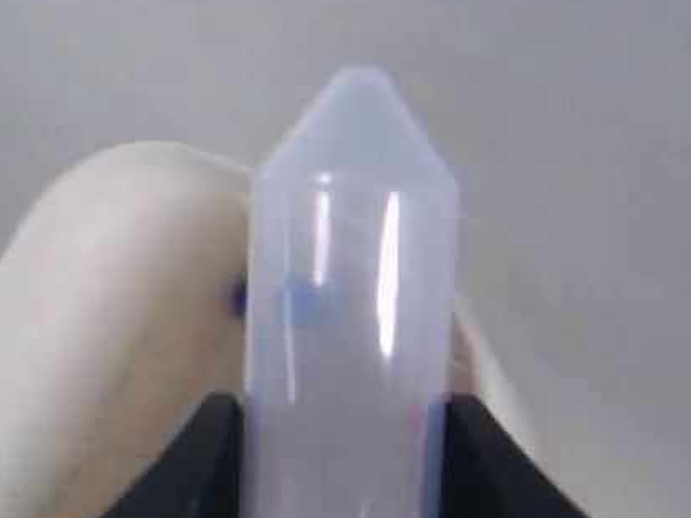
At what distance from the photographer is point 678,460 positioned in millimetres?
323

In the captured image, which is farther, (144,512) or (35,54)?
(35,54)

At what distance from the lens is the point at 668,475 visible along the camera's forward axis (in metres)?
0.323

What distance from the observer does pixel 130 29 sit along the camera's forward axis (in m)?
0.507

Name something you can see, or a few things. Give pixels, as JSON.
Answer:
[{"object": "tube", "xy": [350, 320]}]

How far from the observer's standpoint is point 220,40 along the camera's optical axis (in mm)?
476

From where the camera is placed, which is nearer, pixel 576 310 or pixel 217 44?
pixel 576 310

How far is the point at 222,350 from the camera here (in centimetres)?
39.7

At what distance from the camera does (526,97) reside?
1.289 ft

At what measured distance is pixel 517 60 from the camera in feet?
1.314

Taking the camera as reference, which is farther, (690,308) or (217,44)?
(217,44)

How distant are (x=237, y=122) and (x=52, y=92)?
0.142 metres

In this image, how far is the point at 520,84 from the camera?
39.6cm

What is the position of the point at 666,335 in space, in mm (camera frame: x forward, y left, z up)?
(338, -131, -31)

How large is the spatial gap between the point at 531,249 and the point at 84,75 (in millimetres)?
303

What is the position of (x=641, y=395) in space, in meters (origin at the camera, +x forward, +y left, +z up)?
(0.335, -0.120, -0.055)

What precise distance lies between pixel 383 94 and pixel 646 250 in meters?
0.150
